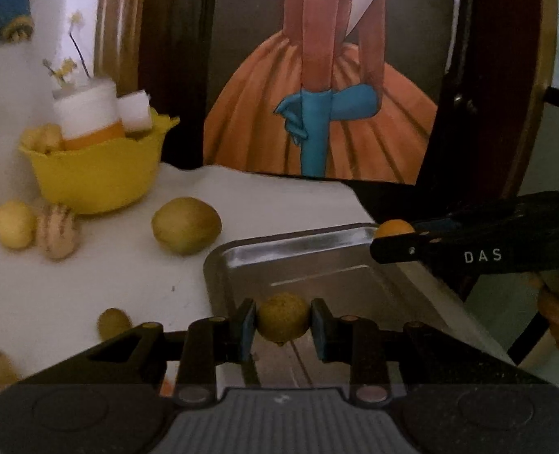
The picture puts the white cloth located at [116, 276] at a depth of 24.8 cm.
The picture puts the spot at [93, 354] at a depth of 7.1 cm.
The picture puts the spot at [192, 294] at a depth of 24.8 cm.
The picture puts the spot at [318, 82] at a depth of 64.4 cm.
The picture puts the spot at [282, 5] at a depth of 53.6 cm.
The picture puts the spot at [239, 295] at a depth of 25.0 cm.
